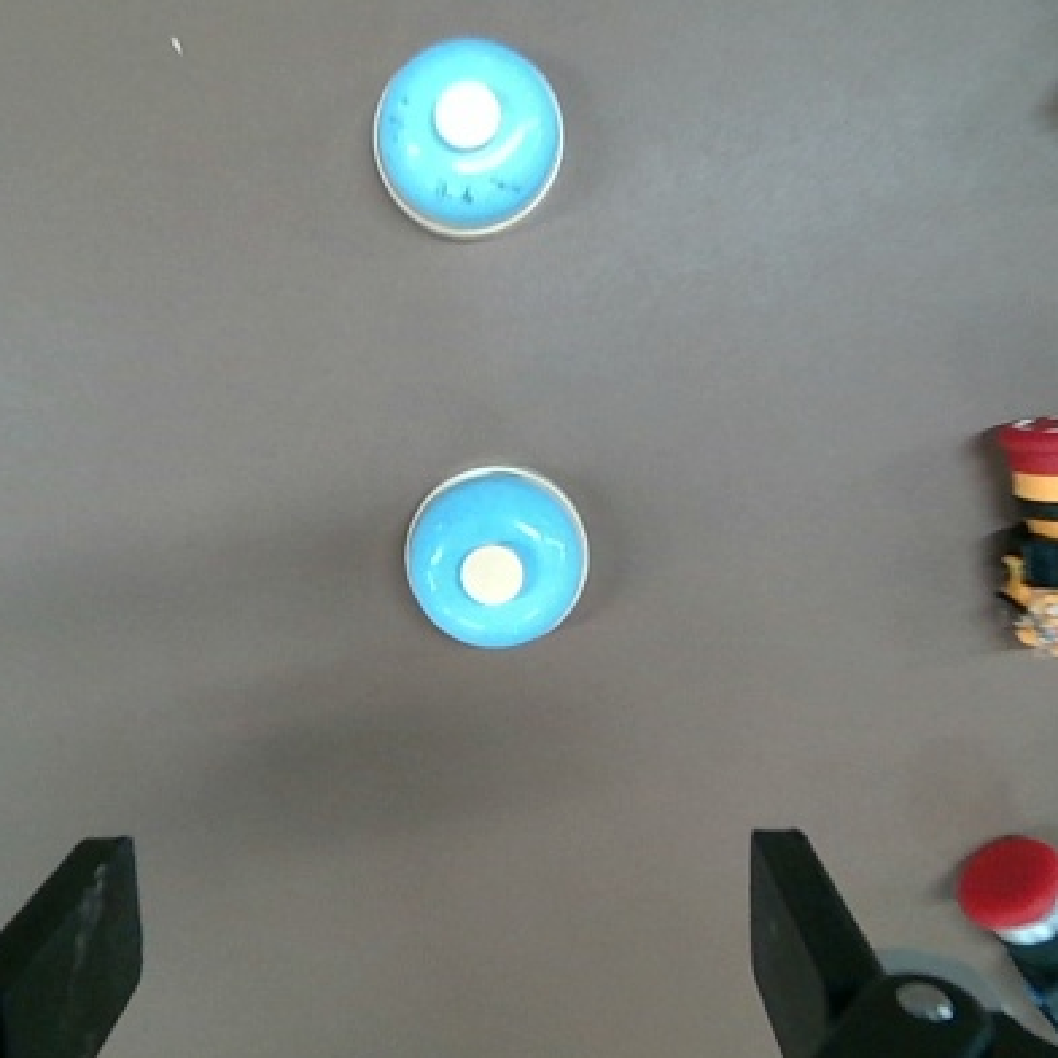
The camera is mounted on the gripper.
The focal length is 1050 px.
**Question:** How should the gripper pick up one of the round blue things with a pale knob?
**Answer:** Gently, by its central knob

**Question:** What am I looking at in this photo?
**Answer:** It's a view looking down past two dark gripper fingers at a plain surface holding two round blue objects with pale centres, plus some partly visible items on the right, including one with a red top.

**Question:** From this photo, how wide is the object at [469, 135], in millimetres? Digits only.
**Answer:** 59

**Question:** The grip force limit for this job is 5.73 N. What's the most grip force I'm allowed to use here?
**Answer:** The grip force limit for this job is 5.73 N.

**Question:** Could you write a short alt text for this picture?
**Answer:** Two glossy blue lid-like objects rest on a grey-brown surface, with colourful items at the right edge and dark gripper fingers below.

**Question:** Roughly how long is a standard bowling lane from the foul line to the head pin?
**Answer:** It's 60 feet, or about 18.3 metres.

